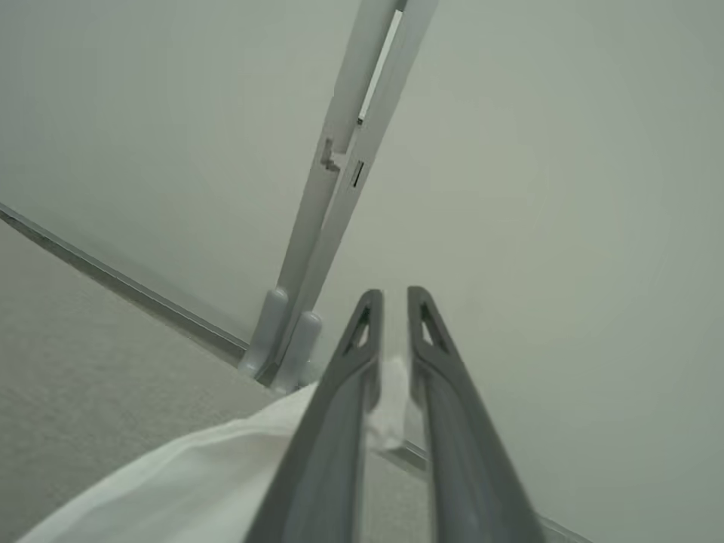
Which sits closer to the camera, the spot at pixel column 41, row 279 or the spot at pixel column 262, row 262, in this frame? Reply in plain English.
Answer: The spot at pixel column 41, row 279 is in front.
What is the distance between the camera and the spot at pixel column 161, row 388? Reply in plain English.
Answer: The depth is 29.3 centimeters.
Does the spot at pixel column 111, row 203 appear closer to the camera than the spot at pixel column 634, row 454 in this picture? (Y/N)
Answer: N.
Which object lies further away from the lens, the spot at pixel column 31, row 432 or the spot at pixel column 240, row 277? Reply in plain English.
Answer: The spot at pixel column 240, row 277 sits farther back.
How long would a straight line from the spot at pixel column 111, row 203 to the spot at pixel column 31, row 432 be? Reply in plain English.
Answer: Approximately 55.8 centimeters.
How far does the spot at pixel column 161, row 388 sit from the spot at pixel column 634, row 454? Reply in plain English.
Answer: roughly 62.2 centimeters
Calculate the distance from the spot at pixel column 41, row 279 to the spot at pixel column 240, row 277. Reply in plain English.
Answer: About 32.1 centimeters.
